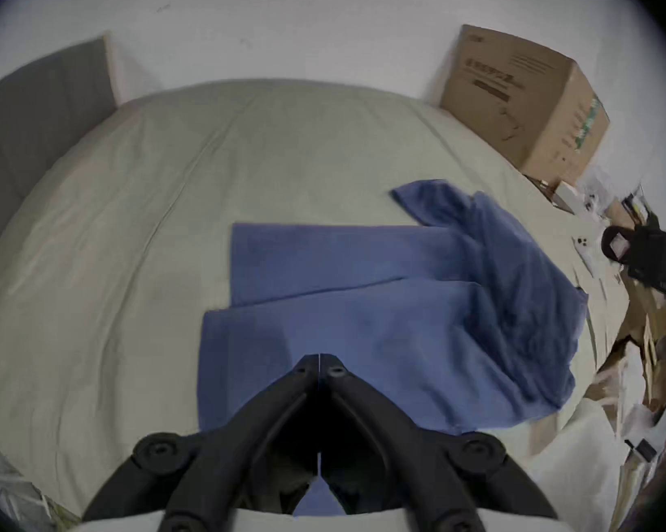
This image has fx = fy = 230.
measured distance the surface at [381, 439] to the surface at [356, 97] ... 82.1 cm.
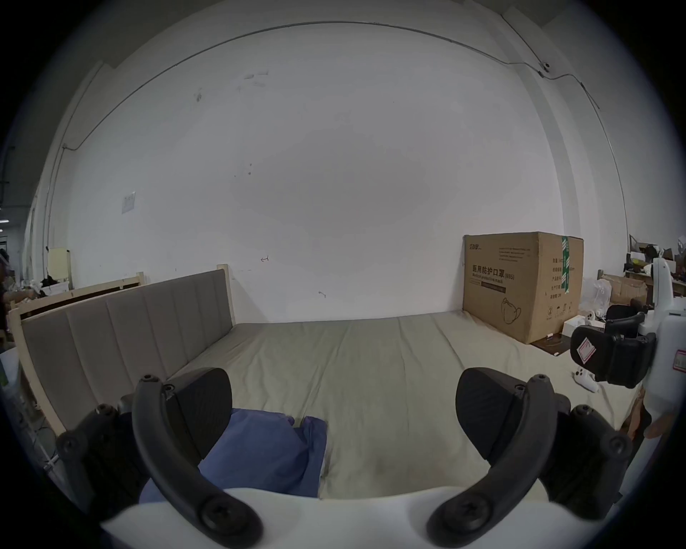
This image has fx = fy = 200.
measured distance the surface at [383, 143] to the surface at [353, 175] ... 30.3 cm.
